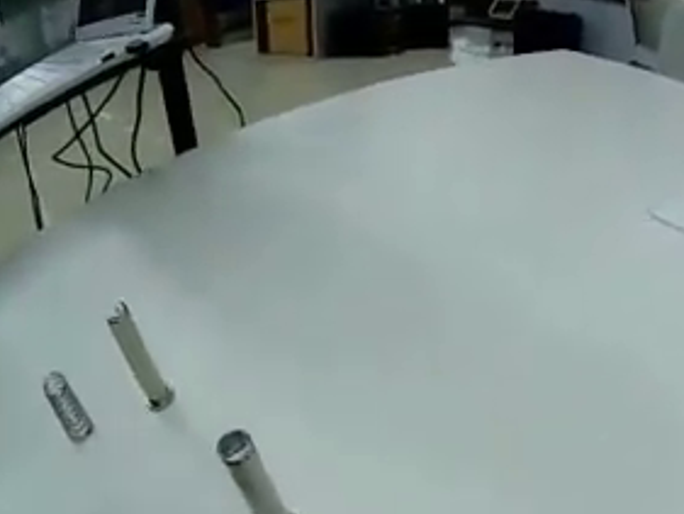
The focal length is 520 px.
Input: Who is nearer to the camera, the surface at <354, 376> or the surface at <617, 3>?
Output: the surface at <354, 376>
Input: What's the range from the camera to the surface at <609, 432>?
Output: 19.3 cm
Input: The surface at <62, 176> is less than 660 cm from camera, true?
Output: yes
